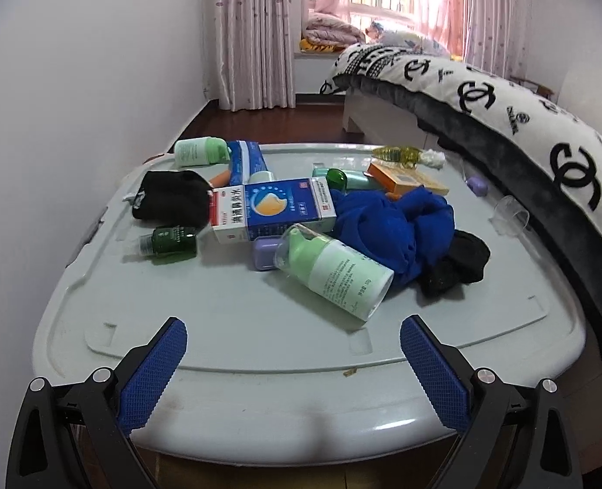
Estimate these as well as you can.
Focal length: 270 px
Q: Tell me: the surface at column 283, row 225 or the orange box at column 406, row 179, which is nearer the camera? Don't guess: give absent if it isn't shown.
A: The surface at column 283, row 225.
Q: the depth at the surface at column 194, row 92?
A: 145 centimeters.
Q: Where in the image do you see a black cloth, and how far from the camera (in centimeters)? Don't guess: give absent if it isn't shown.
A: column 172, row 197, 28 centimeters
